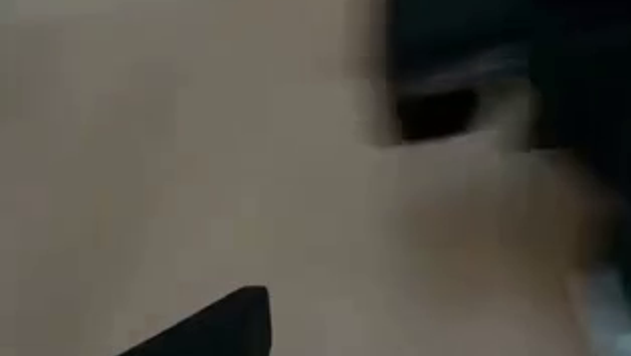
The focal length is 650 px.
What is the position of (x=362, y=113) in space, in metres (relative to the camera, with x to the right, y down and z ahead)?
(0.019, -0.025, 0.250)

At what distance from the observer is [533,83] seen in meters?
0.18

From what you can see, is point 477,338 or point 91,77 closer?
point 477,338

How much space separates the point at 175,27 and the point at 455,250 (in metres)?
0.16

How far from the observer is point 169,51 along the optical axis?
28.4cm

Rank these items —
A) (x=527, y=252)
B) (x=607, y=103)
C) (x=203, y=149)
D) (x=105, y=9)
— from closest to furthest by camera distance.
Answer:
1. (x=607, y=103)
2. (x=527, y=252)
3. (x=203, y=149)
4. (x=105, y=9)

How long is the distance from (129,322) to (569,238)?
146 millimetres

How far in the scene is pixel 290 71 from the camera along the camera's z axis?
0.27 metres

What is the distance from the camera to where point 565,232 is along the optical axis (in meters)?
0.21

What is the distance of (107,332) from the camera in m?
0.21

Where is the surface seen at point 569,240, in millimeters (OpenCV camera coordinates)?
(85, 21, 207)

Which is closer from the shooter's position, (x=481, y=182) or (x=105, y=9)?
(x=481, y=182)

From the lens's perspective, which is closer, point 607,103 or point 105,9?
point 607,103

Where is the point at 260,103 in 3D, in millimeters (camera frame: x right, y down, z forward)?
(-20, -29, 260)

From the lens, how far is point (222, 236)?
229 mm

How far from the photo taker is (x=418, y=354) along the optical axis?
19.4cm

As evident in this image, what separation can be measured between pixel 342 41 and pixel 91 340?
5.83 inches

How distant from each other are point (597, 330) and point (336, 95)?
13.0 centimetres

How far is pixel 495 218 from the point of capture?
21.6 cm

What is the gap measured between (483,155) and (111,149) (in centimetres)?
13.9

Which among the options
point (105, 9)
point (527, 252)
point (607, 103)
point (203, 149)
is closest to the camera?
point (607, 103)

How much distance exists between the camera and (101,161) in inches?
10.03

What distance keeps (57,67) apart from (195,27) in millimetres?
59
